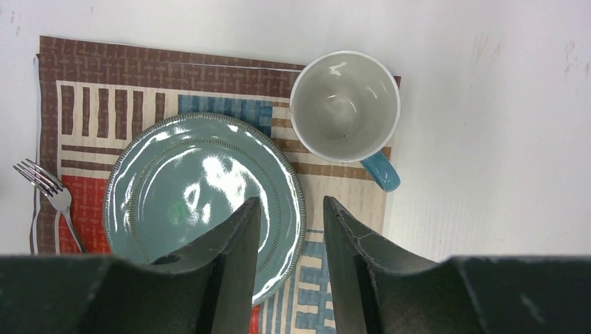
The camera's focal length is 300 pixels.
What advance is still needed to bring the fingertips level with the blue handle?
Approx. 2.9 inches
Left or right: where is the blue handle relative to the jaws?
Right
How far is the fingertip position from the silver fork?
Approx. 13.9 inches
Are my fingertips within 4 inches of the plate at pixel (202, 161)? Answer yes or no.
No
